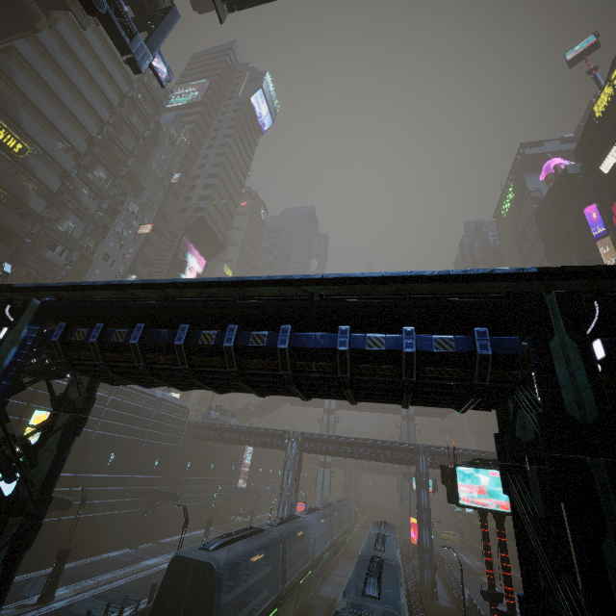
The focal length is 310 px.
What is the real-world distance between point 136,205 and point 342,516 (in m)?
52.3

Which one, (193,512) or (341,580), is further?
(193,512)

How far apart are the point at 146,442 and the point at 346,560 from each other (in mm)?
29376

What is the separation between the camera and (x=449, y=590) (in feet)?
91.3

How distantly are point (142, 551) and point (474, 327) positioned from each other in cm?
3640

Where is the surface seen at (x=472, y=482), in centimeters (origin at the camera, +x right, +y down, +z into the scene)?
(640, 682, 1202)

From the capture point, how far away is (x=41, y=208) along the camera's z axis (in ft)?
99.5

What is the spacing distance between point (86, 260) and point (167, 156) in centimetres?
2392

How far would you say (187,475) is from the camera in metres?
37.4

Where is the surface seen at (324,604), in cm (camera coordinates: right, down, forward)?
(138, 2425, 2516)

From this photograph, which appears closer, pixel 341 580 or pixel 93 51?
pixel 341 580

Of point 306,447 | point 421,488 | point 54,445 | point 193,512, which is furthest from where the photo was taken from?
point 193,512

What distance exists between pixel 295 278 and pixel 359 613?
10598 mm

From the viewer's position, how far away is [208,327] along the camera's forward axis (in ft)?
26.1

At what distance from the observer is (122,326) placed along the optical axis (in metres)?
8.66

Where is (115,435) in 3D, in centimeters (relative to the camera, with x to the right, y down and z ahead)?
(-1702, 1124, 2716)

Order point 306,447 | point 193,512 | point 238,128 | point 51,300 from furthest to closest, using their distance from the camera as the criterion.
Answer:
point 238,128, point 193,512, point 306,447, point 51,300

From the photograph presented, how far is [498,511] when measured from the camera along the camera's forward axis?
36.4ft

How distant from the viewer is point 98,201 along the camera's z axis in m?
39.5

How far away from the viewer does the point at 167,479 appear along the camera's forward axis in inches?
1323

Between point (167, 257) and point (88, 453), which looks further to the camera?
point (167, 257)

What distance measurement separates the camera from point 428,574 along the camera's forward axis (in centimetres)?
2666

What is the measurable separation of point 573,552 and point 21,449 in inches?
1617
